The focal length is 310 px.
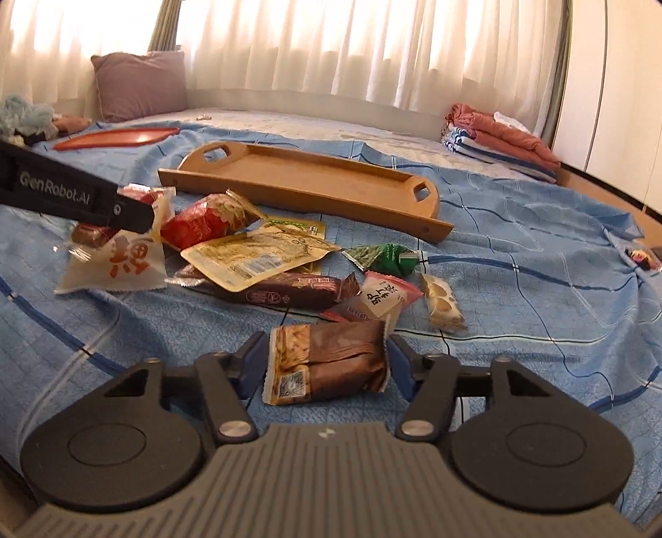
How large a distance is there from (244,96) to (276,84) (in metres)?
0.207

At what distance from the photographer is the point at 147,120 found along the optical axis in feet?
3.629

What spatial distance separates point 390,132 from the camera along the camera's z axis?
1553 mm

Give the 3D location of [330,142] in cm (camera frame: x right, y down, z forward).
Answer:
(-0.1, -30.0, 70.0)

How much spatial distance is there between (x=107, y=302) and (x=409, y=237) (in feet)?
0.949

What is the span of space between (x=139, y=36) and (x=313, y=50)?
1007 mm

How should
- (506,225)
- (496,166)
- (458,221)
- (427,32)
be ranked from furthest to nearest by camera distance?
(427,32), (496,166), (506,225), (458,221)

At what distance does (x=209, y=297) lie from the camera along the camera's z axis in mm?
197

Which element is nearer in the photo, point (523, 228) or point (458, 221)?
point (458, 221)

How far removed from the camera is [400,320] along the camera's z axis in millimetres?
214

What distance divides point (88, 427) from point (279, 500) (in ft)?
0.144

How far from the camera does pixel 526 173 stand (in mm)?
1210

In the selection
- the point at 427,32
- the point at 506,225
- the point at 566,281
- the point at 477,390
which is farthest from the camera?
the point at 427,32

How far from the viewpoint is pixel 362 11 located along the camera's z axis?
4.081 ft

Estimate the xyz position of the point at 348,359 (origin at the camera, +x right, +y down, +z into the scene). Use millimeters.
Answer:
(8, 40, 136)

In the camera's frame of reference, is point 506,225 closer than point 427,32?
Yes

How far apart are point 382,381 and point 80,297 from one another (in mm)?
203

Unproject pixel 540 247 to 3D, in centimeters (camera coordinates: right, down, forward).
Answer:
(31.8, -3.1, 39.7)

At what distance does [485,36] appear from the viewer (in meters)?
1.237

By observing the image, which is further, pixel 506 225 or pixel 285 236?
pixel 506 225

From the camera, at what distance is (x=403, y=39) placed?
130.5cm

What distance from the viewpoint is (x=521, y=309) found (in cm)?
24.8

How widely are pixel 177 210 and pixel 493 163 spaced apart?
4.449 ft
